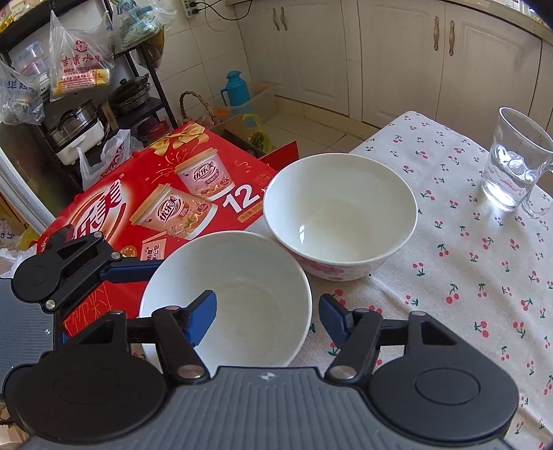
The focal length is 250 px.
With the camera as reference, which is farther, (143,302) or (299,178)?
(299,178)

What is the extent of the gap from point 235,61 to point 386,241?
5.565ft

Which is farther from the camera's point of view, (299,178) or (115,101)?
(115,101)

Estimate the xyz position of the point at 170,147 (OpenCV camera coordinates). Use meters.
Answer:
(-0.177, -0.164, 0.428)

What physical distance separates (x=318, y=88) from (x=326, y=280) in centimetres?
134.3

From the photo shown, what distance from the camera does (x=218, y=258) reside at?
0.551 ft

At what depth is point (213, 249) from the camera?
0.551 ft

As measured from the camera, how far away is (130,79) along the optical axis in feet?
3.400

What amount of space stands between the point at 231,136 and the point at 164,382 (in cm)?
90.0

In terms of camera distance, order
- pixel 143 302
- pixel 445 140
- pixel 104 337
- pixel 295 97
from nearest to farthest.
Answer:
pixel 104 337 → pixel 143 302 → pixel 445 140 → pixel 295 97

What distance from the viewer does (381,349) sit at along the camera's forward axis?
0.509ft

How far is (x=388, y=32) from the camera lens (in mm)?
688

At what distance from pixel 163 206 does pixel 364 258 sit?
0.268 m

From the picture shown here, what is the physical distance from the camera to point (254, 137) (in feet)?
3.950

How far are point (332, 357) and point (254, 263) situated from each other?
8.7 cm

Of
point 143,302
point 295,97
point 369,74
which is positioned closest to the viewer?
point 143,302

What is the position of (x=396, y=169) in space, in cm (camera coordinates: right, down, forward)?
(14.7, -7.7, 26.0)

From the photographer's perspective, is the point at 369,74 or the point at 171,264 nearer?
the point at 171,264

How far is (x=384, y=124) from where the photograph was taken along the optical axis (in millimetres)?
1056

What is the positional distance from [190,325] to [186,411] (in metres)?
0.055

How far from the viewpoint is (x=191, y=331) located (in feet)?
0.313

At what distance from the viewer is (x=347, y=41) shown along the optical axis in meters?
0.863

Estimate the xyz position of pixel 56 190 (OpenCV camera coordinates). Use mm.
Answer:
(-968, -215, 874)
